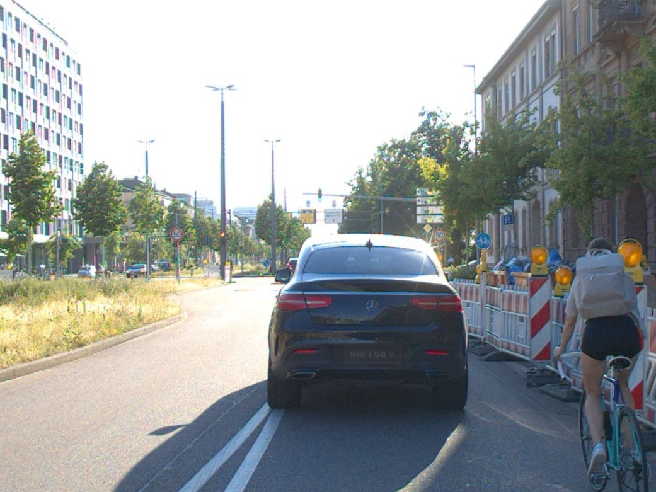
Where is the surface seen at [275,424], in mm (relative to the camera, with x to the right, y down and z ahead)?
(-484, 1572, 9418)

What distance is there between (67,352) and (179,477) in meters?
8.99

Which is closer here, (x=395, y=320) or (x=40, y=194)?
(x=395, y=320)

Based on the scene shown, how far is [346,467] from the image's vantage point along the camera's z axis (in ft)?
24.5

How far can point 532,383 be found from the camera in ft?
40.3

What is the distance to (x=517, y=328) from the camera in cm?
1482

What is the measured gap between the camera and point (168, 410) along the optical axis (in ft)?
33.6

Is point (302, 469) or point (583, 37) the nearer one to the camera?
point (302, 469)

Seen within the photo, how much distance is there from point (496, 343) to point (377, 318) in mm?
7566

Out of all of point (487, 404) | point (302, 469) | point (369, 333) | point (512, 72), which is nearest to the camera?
point (302, 469)

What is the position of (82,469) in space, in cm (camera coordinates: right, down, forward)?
(-175, 152, 741)

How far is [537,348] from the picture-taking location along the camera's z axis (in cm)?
1281

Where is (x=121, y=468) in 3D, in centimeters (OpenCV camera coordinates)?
(-148, 153, 745)

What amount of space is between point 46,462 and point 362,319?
2.98 meters

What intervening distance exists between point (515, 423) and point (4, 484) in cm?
465

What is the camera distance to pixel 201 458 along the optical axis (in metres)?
7.86

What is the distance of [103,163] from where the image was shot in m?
44.5

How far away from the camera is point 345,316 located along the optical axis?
9.26 metres

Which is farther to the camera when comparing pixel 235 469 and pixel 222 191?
pixel 222 191

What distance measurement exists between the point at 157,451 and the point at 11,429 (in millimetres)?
1895

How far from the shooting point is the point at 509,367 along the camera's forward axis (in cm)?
1431

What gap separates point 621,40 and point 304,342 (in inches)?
1092

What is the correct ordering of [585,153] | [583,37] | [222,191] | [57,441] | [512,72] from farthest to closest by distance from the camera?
1. [222,191]
2. [512,72]
3. [583,37]
4. [585,153]
5. [57,441]
